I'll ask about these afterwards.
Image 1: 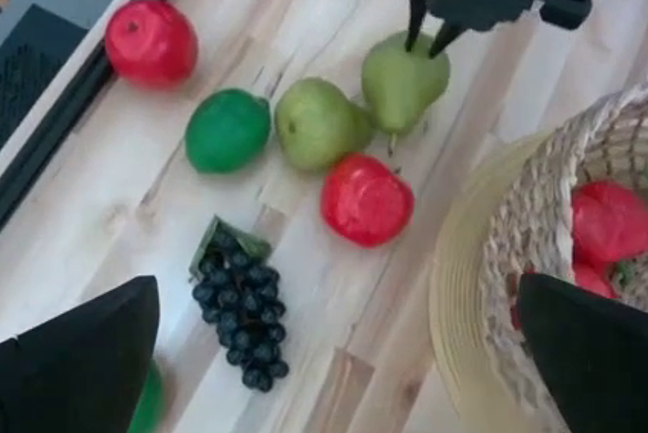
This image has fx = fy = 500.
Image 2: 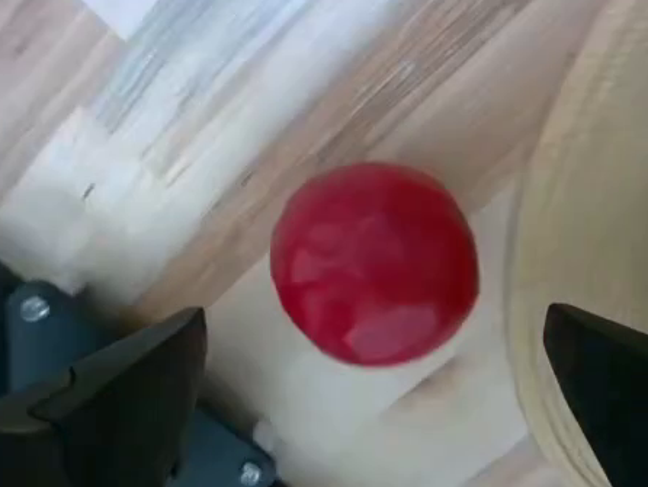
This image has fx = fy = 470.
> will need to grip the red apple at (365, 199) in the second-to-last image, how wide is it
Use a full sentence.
The estimated width of the red apple at (365, 199) in the second-to-last image is 7.9 cm.
